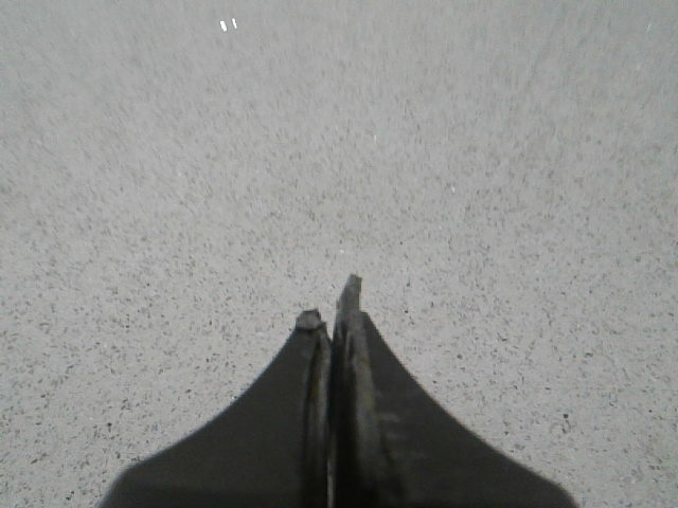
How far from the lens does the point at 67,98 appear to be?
0.465 m

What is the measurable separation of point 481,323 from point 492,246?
6.1 cm

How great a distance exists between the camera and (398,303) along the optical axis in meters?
0.323

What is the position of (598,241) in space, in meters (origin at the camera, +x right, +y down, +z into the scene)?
(0.173, 0.008, 0.350)

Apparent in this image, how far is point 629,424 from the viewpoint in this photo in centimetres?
27.3

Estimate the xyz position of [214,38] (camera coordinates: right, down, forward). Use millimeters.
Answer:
(-125, -191, 520)

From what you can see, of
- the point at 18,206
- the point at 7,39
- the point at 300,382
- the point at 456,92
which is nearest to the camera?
the point at 300,382

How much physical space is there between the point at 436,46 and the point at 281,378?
0.473m

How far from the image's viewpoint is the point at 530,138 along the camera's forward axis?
0.418 metres

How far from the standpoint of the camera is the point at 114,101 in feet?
1.513

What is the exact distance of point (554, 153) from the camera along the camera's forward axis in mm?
405

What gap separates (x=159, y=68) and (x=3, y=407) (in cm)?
32.3

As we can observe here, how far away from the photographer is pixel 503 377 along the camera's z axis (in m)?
0.291

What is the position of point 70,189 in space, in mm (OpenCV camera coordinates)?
(-202, -30, 393)

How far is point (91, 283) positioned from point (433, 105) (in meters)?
0.301

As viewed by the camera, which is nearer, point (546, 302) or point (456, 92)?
point (546, 302)

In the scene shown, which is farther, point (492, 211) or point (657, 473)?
point (492, 211)

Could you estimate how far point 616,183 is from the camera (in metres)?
0.384

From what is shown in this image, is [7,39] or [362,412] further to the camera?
[7,39]

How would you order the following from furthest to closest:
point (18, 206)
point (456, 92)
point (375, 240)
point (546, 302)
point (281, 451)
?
point (456, 92), point (18, 206), point (375, 240), point (546, 302), point (281, 451)

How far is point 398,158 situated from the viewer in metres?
0.407

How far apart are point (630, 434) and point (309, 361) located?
0.816 ft

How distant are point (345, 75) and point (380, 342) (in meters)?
0.409
